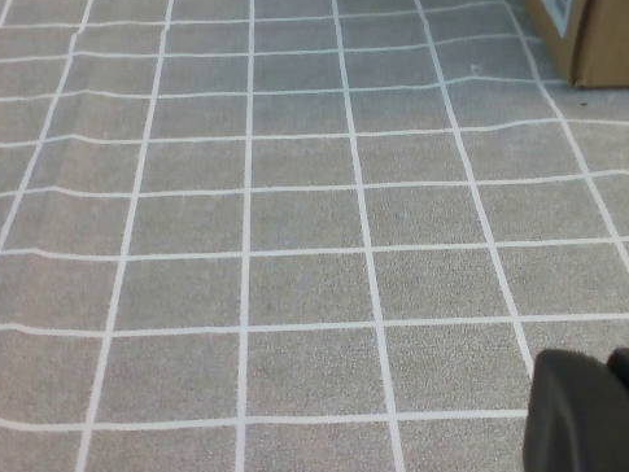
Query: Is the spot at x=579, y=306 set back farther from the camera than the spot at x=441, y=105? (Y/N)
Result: N
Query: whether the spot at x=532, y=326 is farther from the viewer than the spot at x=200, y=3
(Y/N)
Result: N
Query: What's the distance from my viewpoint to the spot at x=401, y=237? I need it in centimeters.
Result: 31.4 cm
